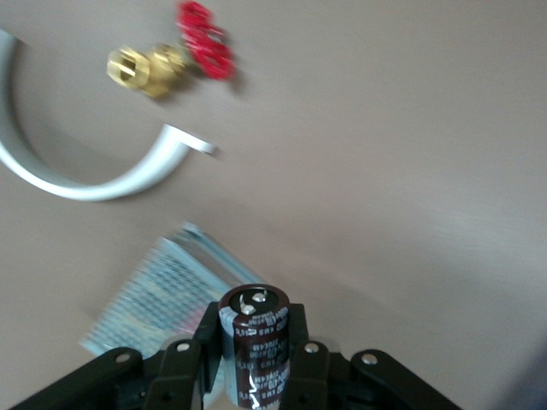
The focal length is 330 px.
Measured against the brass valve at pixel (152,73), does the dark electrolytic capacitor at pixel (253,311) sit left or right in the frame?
right
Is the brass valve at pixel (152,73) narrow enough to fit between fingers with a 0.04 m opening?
yep
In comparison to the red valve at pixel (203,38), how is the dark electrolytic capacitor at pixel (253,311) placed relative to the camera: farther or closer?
closer
